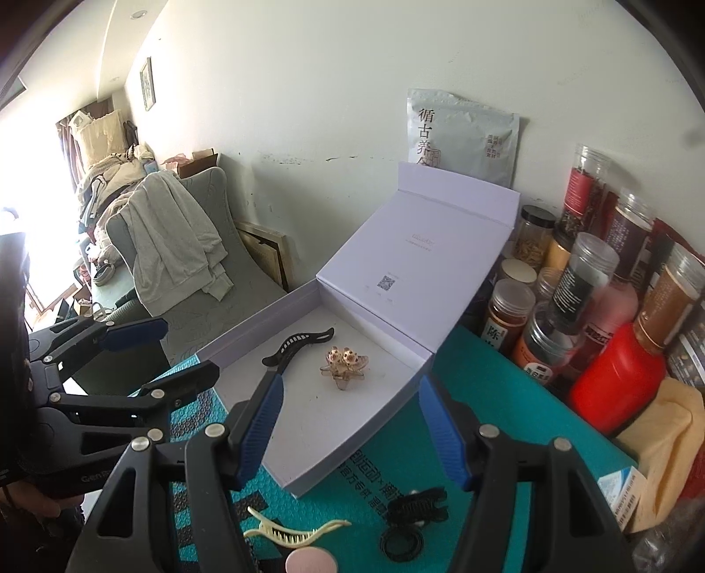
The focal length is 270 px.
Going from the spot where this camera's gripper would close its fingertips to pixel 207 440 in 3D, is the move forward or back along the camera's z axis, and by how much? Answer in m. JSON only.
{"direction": "back", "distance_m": 0.062}

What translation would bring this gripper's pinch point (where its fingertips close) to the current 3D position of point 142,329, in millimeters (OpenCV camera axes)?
(-154, -17, 26)

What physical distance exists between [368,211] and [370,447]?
512 millimetres

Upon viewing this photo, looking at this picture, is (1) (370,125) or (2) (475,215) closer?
(2) (475,215)

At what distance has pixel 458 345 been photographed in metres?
0.36

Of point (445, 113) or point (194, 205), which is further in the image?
point (194, 205)

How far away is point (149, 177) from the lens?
25.28 inches

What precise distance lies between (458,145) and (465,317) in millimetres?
287

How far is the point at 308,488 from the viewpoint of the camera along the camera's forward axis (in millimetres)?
243

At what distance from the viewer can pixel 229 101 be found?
683 mm

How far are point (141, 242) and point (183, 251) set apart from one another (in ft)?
0.52

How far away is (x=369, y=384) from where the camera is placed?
348 millimetres

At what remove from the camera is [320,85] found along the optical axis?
18.63 inches

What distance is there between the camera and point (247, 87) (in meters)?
0.60

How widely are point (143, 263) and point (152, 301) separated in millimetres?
125

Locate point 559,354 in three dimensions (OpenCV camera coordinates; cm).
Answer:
(26.3, 6.5, 25.9)

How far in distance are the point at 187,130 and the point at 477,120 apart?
4.371ft

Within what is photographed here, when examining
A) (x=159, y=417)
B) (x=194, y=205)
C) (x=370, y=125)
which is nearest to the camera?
(x=159, y=417)

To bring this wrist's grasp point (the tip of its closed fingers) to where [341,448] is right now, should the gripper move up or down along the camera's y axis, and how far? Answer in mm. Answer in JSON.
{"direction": "down", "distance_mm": 109}

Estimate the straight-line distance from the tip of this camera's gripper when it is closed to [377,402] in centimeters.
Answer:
22.1

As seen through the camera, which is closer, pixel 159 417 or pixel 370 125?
pixel 159 417

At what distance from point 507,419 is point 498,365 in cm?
7.5

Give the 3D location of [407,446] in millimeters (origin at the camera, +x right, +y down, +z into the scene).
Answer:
(68, 169, 281)

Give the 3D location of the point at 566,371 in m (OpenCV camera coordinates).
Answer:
(0.325, 0.103, 0.298)

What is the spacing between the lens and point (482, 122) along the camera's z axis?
1.079 ft

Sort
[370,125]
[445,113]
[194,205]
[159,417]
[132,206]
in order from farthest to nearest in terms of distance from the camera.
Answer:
[194,205] → [132,206] → [370,125] → [445,113] → [159,417]

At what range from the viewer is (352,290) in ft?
1.30
